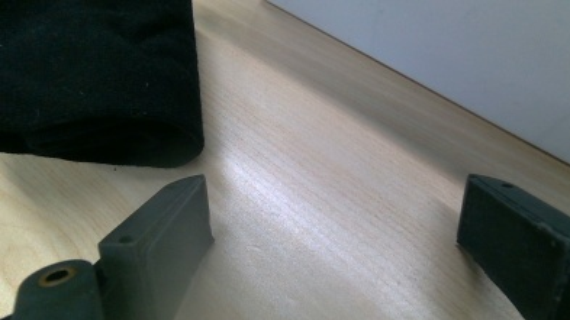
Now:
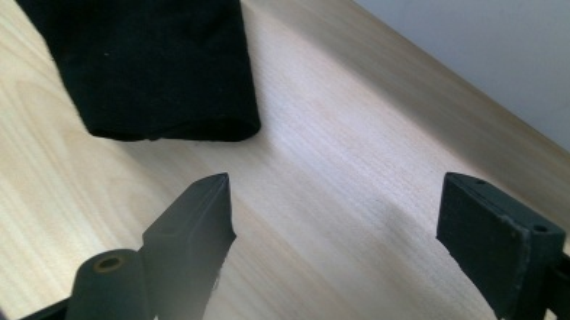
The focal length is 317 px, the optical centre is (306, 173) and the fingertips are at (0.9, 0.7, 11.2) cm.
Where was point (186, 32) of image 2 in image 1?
[115, 28]
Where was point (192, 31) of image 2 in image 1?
[123, 27]
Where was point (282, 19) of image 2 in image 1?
[241, 46]
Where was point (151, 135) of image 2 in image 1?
[34, 136]
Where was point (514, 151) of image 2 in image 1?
[523, 175]
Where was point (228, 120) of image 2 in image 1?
[156, 129]
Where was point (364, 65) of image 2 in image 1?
[335, 88]
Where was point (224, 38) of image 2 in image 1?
[164, 41]
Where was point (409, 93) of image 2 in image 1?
[389, 115]
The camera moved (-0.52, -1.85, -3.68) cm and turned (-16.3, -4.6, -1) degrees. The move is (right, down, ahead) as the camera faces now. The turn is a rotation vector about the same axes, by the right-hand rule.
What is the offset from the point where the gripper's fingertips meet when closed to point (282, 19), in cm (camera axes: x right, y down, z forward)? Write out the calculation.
In image 1: (241, 46)
Lens distortion: small
With the camera's turn undone = (241, 46) rotated by (16.3, 4.6, 1) degrees = (262, -74)
Disparity in y = -74 - 19 = -93 px
Pixels from centre = -74 - 173 = -247 px
Depth = (focal length * move down - pixels from centre * move ahead) / disparity = (317 * (-1.85) - (-247) * (-3.68)) / (-93) = (-586.45 - 908.96) / (-93) = -1495.41 / (-93) = 16.1 cm
Right of the camera = (x - centre x) * depth / focal length = (282 - 306) * 16.1 / 317 = -1.2 cm
Down from the camera = (y - centre y) * depth / focal length = (19 - 173) * 16.1 / 317 = -7.8 cm
Offset = (right, down, depth) - fingertips = (-1.2, -7.8, 16.1) - (0.9, 0.7, 11.2) = (-2.1, -8.5, 4.9) cm
Would closing now pinch that exact spot? no
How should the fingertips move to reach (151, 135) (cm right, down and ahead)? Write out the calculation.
In image 1: (34, 136)
Lens distortion: small
With the camera's turn undone = (34, 136) rotated by (16.3, 4.6, 1) degrees = (58, 40)
Disparity in y = 40 - 135 = -95 px
Pixels from centre = 40 - 173 = -133 px
Depth = (focal length * move down - pixels from centre * move ahead) / disparity = (317 * (-1.85) - (-133) * (-3.68)) / (-95) = (-586.45 - 489.44) / (-95) = -1075.89 / (-95) = 11.3 cm
Right of the camera = (x - centre x) * depth / focal length = (151 - 306) * 11.3 / 317 = -5.5 cm
Down from the camera = (y - centre y) * depth / focal length = (135 - 173) * 11.3 / 317 = -1.4 cm
Offset = (right, down, depth) - fingertips = (-5.5, -1.4, 11.3) - (0.9, 0.7, 11.2) = (-6.4, -2.1, 0.1) cm
Would closing now pinch that exact spot? no
